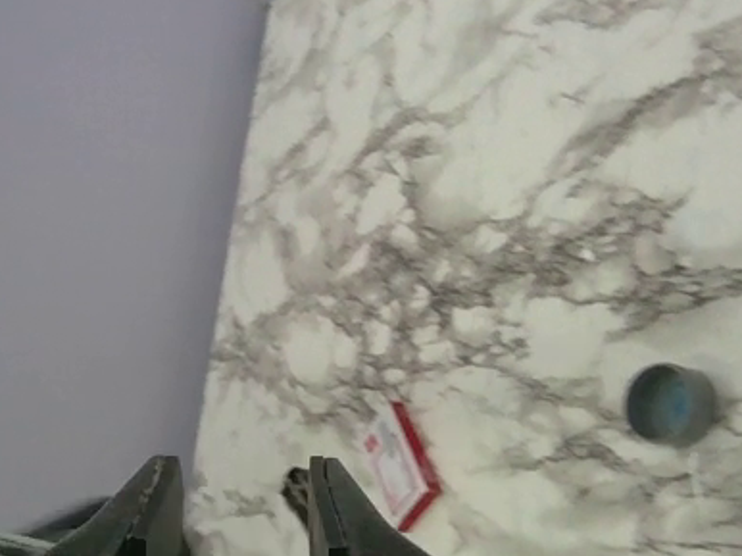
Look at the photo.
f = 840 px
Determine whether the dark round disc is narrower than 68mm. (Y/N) Y
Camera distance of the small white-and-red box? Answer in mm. Maybe 484mm.
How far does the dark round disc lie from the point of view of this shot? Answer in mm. The camera is 332mm from the dark round disc.
